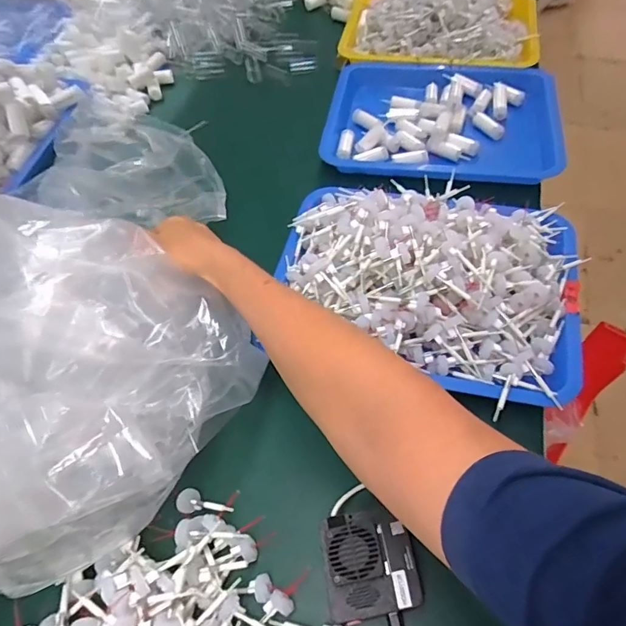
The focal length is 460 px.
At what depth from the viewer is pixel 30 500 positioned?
12.20 inches

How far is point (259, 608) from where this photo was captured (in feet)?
1.171

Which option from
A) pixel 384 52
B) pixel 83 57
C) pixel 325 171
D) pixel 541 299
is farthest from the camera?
pixel 83 57

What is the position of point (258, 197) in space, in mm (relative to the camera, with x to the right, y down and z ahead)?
(-89, -195, 808)

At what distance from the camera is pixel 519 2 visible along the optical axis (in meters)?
0.857

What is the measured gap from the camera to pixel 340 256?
0.472 metres

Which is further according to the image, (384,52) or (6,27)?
(6,27)

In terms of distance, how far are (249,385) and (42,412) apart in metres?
0.147

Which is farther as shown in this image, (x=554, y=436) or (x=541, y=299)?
(x=554, y=436)

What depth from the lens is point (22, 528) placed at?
306 mm

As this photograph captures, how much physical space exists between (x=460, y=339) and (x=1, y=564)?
1.327 feet

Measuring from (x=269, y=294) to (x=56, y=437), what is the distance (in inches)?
6.93

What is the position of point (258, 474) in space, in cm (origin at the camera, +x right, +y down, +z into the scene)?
(-5.2, 15.8, 43.9)

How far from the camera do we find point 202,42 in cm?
90.6

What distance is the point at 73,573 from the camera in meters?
0.381

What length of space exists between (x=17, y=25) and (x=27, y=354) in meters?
0.910

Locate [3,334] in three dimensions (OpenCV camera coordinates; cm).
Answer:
(-20.8, 1.6, 33.1)

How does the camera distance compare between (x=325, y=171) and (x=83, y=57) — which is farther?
(x=83, y=57)

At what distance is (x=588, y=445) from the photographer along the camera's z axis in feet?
3.918

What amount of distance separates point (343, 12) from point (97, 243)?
0.828 metres

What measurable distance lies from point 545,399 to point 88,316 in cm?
39.0

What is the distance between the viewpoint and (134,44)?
2.939 feet

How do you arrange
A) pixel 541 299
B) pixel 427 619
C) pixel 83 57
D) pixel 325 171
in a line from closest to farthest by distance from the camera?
pixel 427 619, pixel 541 299, pixel 325 171, pixel 83 57
